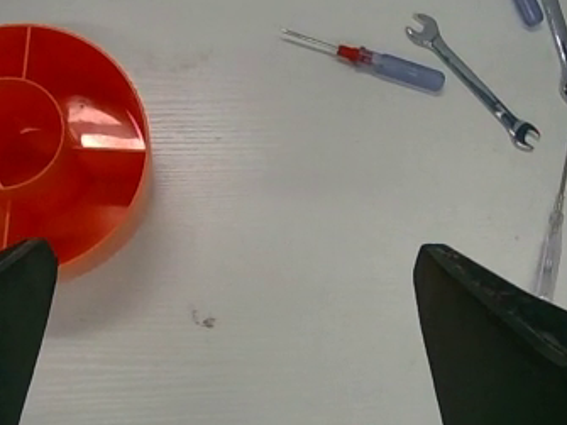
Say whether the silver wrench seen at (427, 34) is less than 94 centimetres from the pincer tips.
yes
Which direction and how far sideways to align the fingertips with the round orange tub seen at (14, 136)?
left by 141 millimetres
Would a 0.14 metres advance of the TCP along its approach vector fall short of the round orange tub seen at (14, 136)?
yes
